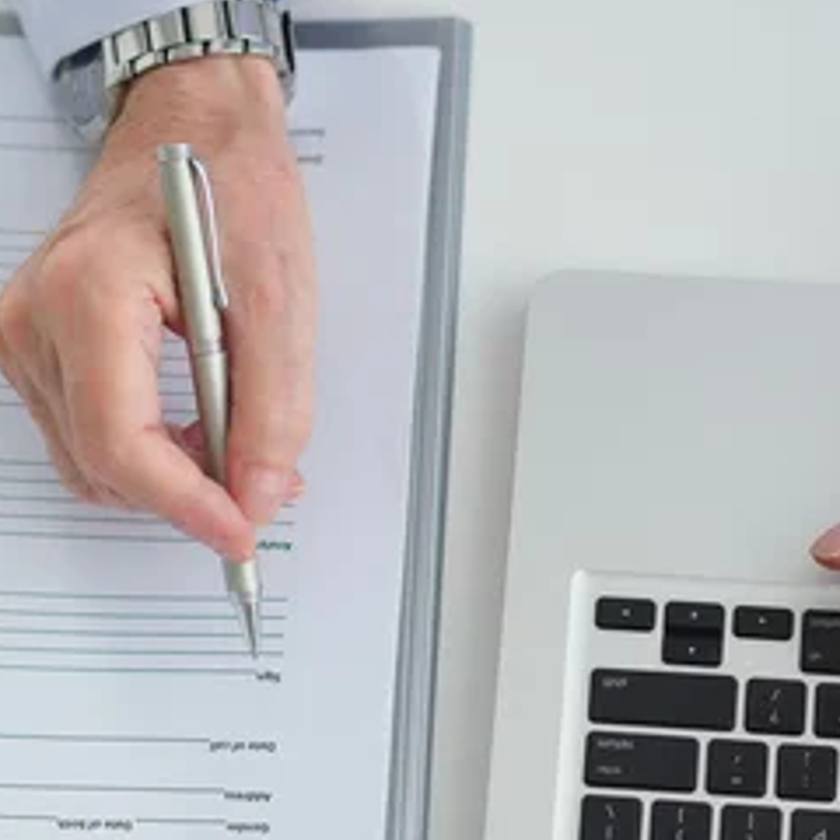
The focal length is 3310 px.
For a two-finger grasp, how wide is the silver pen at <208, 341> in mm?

Approximately 10 millimeters

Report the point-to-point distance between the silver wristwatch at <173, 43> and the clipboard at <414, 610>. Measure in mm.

Approximately 183 millimeters

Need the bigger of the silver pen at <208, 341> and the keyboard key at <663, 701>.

The silver pen

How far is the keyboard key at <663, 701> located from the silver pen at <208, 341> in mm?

Approximately 157 millimeters

